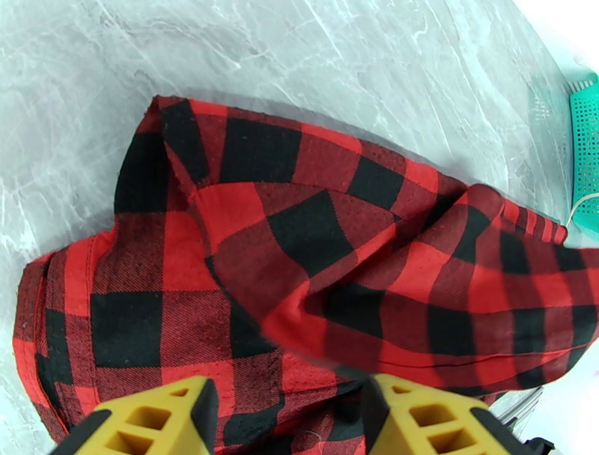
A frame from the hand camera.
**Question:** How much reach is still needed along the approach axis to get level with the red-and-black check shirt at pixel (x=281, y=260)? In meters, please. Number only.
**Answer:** 0.076

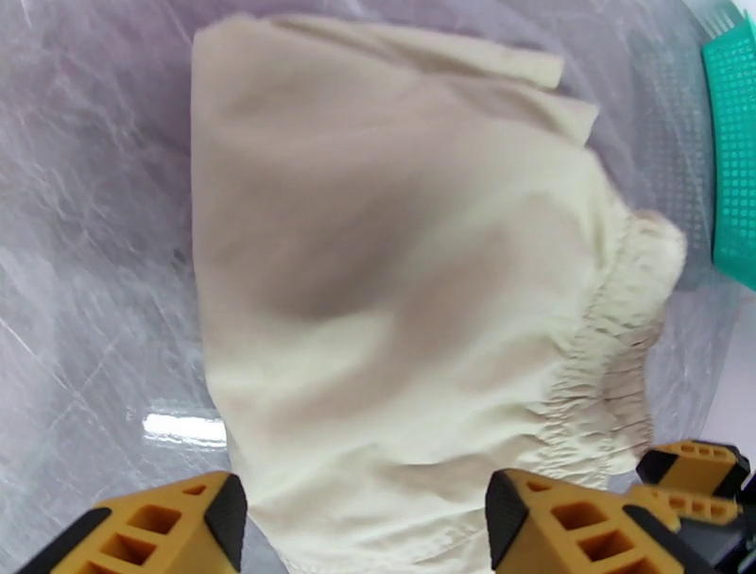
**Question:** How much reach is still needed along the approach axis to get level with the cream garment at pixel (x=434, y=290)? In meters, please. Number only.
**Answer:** 0.067

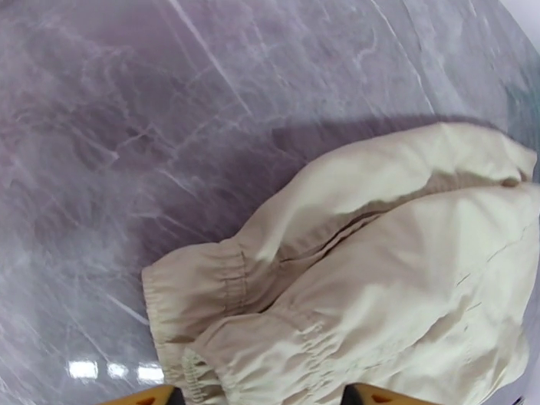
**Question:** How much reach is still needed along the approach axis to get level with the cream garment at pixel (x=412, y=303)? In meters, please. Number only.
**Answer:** 0.060

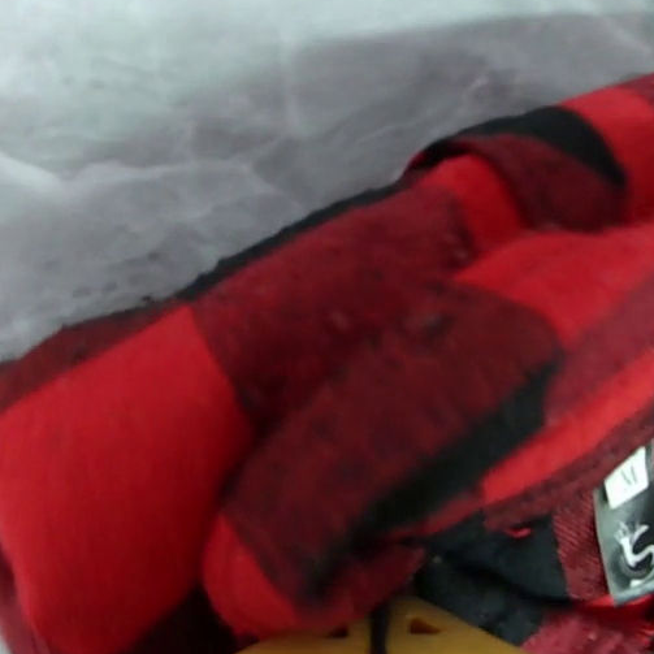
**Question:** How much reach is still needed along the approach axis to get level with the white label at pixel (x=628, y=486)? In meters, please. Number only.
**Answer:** 0.017

